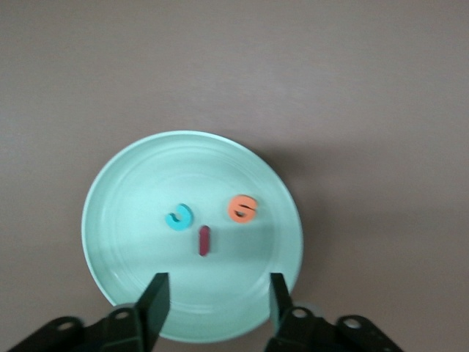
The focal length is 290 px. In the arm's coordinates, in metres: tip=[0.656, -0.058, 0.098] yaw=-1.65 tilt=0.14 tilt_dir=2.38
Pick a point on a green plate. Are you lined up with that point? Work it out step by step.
Green plate: pixel (198, 170)
Going straight down, the gripper lands at: (235, 225)
Gap right in the picture ≈ -0.032 m
Gap up in the picture ≈ 0.052 m
Picture right, in the arm's axes = (cos(yaw), sin(yaw)) = (cos(-1.65), sin(-1.65)) = (-0.079, -0.997)
Picture up, in the arm's axes = (-sin(yaw), cos(yaw)) = (0.997, -0.079)
Move = gap right × picture right + gap up × picture up = -0.032 × (-0.079, -0.997) + 0.052 × (0.997, -0.079) = (0.054, 0.028) m
New position = tip + move = (0.656, -0.058) + (0.054, 0.028) = (0.710, -0.030) m
Length of the move = √(0.054² + 0.028²) = 0.061 m
Lined up (within 0.02 m)? 0.061 ≥ 0.02, so no
